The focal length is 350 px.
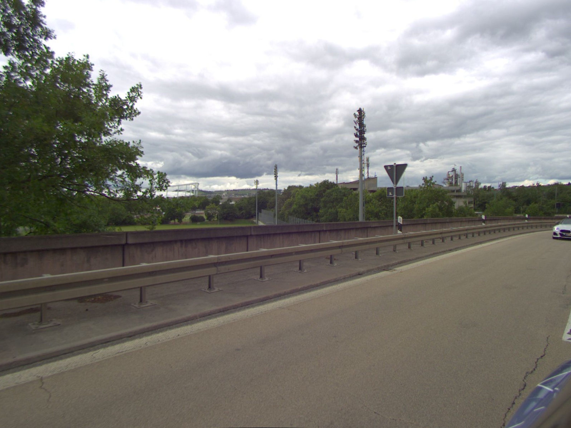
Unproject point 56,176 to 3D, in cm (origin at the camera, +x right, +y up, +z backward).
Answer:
(-431, 69, -642)

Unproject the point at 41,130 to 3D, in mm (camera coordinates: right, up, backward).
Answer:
(-3576, 1179, -4970)

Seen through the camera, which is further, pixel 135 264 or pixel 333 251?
pixel 333 251

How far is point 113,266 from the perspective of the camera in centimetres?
592

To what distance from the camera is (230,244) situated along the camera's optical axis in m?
7.92

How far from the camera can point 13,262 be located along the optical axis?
4.84 m

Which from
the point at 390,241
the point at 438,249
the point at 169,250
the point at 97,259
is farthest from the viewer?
the point at 438,249

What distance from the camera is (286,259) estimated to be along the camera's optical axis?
7.35 meters

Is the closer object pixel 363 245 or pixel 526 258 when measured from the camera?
pixel 363 245

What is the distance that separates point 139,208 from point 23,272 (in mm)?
2797

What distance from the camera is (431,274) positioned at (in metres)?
8.73

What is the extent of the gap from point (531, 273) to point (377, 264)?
361 cm

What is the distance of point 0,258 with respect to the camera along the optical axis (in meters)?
4.74

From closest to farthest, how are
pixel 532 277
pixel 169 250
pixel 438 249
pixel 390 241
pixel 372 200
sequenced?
pixel 169 250 < pixel 532 277 < pixel 390 241 < pixel 438 249 < pixel 372 200

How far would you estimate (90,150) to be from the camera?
6225 mm

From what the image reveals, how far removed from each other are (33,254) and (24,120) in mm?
1852

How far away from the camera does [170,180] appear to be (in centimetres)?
819

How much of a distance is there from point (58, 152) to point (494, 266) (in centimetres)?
1094

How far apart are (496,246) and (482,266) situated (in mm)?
6430

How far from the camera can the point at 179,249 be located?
22.7 feet

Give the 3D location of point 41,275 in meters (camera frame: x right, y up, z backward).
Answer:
(-3.64, -0.88, -5.09)

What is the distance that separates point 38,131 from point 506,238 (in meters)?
21.9
